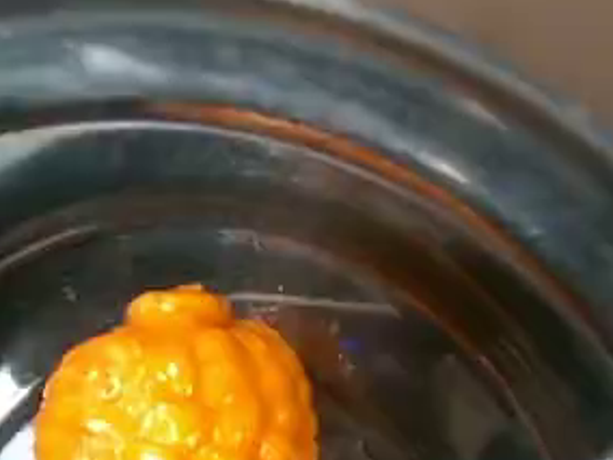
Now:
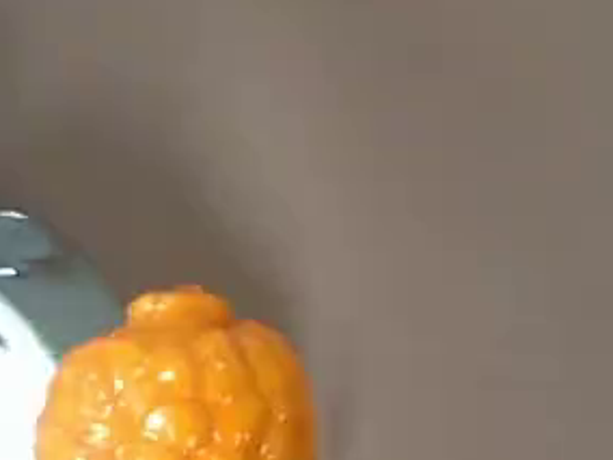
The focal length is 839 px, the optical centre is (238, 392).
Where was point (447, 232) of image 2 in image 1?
out of view
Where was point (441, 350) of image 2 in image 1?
out of view
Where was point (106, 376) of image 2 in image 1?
moved
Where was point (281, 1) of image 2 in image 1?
out of view
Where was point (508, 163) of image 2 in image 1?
out of view
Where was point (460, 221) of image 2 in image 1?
out of view
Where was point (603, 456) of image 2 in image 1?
out of view
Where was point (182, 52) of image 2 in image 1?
out of view
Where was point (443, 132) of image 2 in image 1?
out of view
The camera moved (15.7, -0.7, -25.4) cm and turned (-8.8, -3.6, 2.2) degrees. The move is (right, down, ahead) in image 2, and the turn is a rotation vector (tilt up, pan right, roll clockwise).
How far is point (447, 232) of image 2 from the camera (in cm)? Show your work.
In image 1: out of view, so can't triangulate
Estimated depth ≈ 44.8 cm
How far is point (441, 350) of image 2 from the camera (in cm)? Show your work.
In image 1: out of view, so can't triangulate
Estimated depth ≈ 46.1 cm
